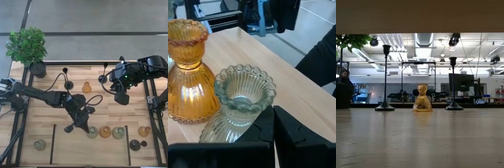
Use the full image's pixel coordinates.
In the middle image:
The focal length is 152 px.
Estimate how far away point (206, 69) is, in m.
0.155
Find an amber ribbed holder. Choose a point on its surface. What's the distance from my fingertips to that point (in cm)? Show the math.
Where the fingertips would meet: pixel (273, 111), depth ≈ 11.0 cm
Amber ribbed holder: pixel (187, 80), depth ≈ 14.5 cm
Forward = object depth − fingertip depth = 14.5 − 11.0 = 3.5 cm
Right of the fingertips ≈ -7.9 cm
Down from the fingertips ≈ -2.4 cm
Straight-line distance = √(forward² + right² + down²) = √(3.5² + (-7.9)² + (-2.4)²) = 9.0 cm
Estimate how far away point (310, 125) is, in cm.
18.9
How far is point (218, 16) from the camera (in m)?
0.524
